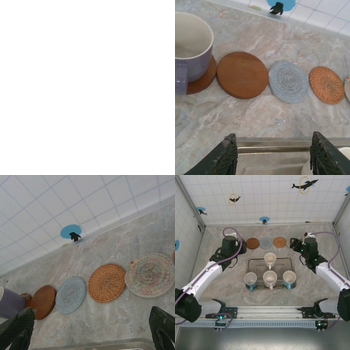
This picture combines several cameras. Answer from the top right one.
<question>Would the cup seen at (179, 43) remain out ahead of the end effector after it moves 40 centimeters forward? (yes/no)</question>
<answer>No</answer>
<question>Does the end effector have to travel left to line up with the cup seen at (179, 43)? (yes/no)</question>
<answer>Yes</answer>
